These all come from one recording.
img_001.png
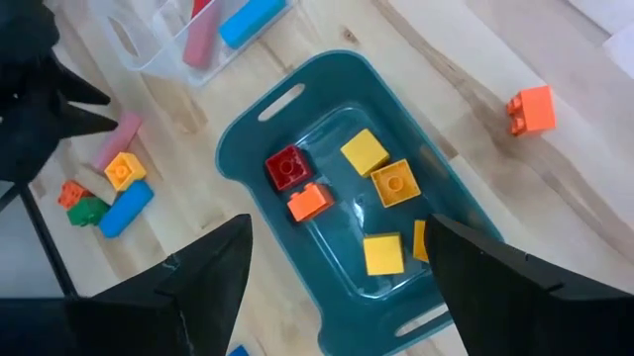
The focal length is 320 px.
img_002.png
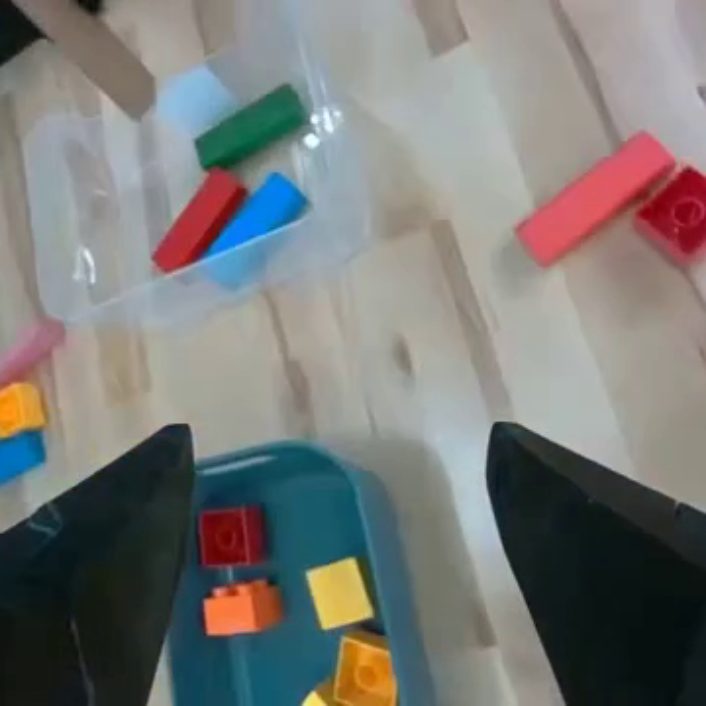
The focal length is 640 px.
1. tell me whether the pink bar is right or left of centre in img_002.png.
right
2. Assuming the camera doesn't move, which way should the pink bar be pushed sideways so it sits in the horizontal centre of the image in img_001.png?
right
